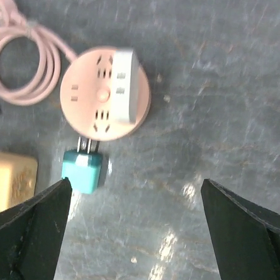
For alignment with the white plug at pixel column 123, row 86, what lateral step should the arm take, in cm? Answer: left: 1.2 cm
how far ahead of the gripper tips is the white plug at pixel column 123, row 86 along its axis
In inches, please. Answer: 3.8 in
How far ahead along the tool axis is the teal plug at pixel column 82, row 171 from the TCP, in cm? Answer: 8.5 cm
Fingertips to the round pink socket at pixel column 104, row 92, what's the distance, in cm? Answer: 15.2 cm
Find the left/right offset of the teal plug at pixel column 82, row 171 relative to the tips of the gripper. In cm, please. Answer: left: 6.2 cm
